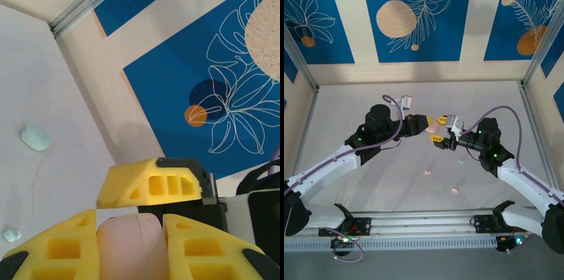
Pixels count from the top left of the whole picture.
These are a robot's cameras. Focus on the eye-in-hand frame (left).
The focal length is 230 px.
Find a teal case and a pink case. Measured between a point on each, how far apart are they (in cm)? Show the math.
Teal case: at (35, 138), depth ~ 44.1 cm
Pink case: at (131, 251), depth ~ 7.5 cm
Offset across the image ~ 18.9 cm
Depth offset = 44.1 - 7.5 = 36.6 cm
Distance = sqrt(offset across the image**2 + depth offset**2) = sqrt(18.9**2 + 36.6**2) = 41.2 cm
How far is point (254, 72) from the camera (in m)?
0.575
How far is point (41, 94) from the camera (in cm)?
54.0
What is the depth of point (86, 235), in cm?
7.5
